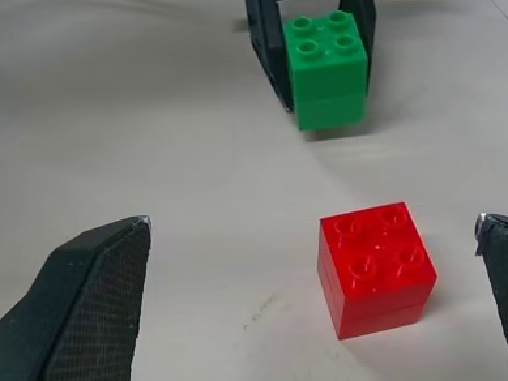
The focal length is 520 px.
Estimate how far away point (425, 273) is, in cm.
15.5
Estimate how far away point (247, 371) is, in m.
0.17
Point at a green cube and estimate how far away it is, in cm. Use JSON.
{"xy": [325, 47], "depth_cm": 20.9}
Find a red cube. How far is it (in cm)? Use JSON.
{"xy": [378, 273], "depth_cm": 15.7}
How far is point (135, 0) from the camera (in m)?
0.31
